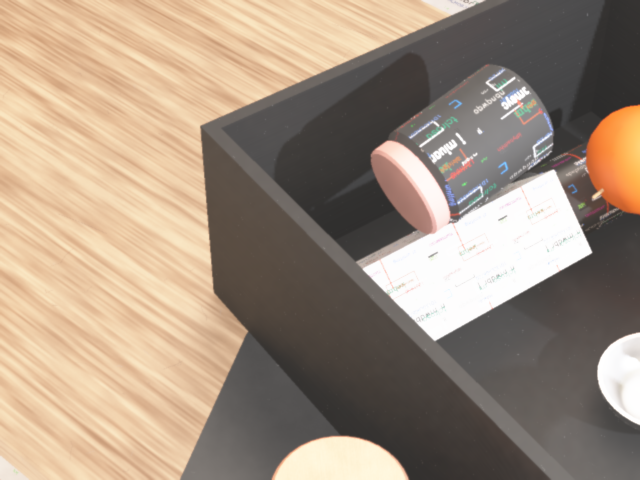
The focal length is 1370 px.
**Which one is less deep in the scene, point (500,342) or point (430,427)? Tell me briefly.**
Of point (500,342) and point (430,427), the lower depth value goes to point (430,427).

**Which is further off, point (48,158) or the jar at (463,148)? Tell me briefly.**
Of point (48,158) and the jar at (463,148), the more distant from the viewpoint is point (48,158).

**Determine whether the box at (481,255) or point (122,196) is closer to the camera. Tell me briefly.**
Of the box at (481,255) and point (122,196), the camera is closer to the box at (481,255).

